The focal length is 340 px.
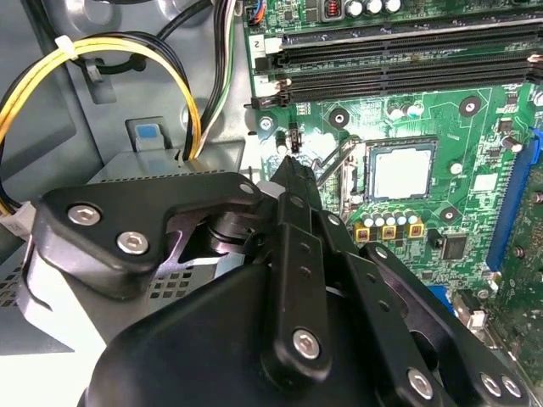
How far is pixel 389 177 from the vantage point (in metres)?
0.211

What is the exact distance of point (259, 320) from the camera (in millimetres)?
74

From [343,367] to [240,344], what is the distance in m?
0.023

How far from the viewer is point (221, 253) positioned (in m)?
0.114

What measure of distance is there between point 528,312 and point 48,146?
30.4 cm

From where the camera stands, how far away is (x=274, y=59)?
0.169 meters

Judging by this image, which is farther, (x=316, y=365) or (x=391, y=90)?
(x=391, y=90)

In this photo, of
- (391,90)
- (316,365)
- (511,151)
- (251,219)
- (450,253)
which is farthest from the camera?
(450,253)

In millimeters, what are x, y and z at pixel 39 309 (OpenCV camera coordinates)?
(-53, 25, 76)

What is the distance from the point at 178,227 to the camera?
9.5cm

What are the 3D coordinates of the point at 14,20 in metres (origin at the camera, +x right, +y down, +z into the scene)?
(-0.126, -0.089, 0.164)

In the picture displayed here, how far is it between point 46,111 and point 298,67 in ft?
0.458

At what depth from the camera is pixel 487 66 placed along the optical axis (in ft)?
0.582

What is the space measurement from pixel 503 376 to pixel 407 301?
0.098 feet

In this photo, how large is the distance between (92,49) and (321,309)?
4.87 inches

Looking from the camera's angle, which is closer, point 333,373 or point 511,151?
point 333,373

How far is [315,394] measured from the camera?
0.208ft

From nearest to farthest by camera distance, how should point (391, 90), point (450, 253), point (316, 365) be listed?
point (316, 365)
point (391, 90)
point (450, 253)

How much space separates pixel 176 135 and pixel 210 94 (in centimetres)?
3.7

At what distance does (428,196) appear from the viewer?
0.729 feet

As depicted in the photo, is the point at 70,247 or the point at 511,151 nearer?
the point at 70,247

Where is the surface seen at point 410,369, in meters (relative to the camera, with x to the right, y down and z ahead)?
(0.029, 0.035, 0.070)

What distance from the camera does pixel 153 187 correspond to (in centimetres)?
9.4
